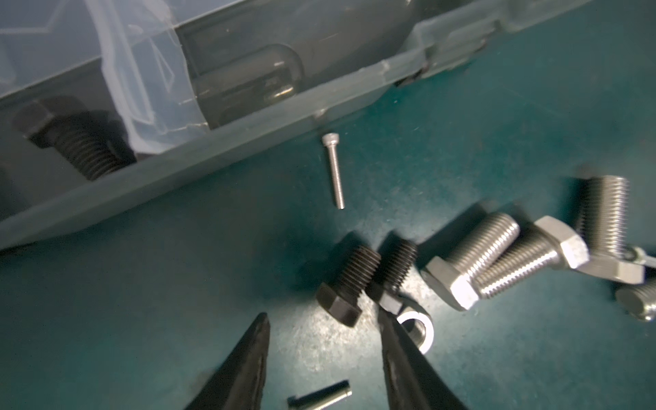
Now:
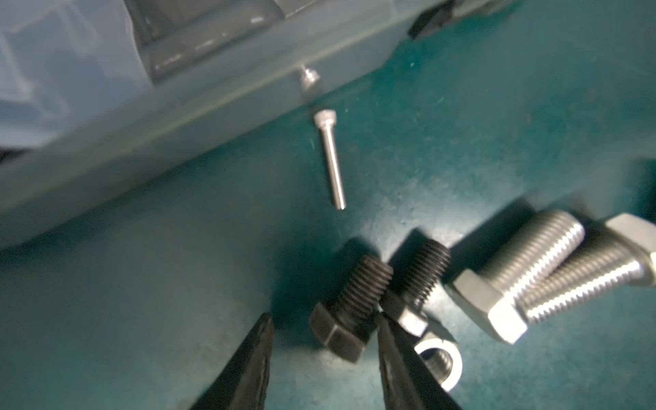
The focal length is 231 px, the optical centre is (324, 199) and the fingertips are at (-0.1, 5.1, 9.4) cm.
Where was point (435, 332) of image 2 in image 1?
[412, 306]
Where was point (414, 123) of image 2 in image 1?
[397, 145]
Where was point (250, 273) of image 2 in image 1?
[266, 259]
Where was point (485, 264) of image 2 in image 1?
[449, 252]
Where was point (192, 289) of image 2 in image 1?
[217, 272]
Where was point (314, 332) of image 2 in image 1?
[319, 303]
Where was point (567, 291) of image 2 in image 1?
[508, 273]
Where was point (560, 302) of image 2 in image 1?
[503, 281]
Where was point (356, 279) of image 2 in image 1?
[353, 263]
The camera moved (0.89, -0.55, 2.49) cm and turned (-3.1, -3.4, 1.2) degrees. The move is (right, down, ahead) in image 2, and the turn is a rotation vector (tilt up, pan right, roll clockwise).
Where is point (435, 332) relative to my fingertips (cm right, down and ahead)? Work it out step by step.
Same point in image 1: (412, 306)
Lens distortion: small
With the camera's turn undone = (412, 306) rotated by (3.1, 3.4, -1.2) degrees = (428, 292)
Disparity in y = 292 − 332 = -40 px
Pixels from centre = 292 − 199 = 93 px
Depth = (focal length × move down − pixels from centre × move ahead) ÷ disparity = (231 × (-0.55) − 93 × 2.49) ÷ (-40) = (-127.05 − 231.57) ÷ (-40) = -358.62 ÷ (-40) = 9.0 cm
Right of the camera ≈ 4.4 cm
Down from the camera ≈ 4.8 cm
Offset = (right, down, depth) − fingertips = (4.4, 4.8, 9.0) − (-0.1, 5.1, 9.4) = (4.5, -0.3, -0.4) cm
Between the fingers? maybe
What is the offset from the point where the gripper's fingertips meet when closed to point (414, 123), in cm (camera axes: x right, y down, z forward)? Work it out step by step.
Same point in image 1: (397, 145)
Lens distortion: small
With the camera's turn undone = (397, 145) rotated by (3.1, 3.4, -1.2) degrees = (412, 129)
Disparity in y = 129 − 123 = 6 px, too small to triangulate
Depth by eye ≈ 9.1 cm
Right of the camera ≈ 3.6 cm
Down from the camera ≈ -2.8 cm
Offset = (right, down, depth) − fingertips = (3.6, -2.8, 9.1) − (-0.1, 5.1, 9.4) = (3.7, -7.9, -0.3) cm
Between the fingers? no
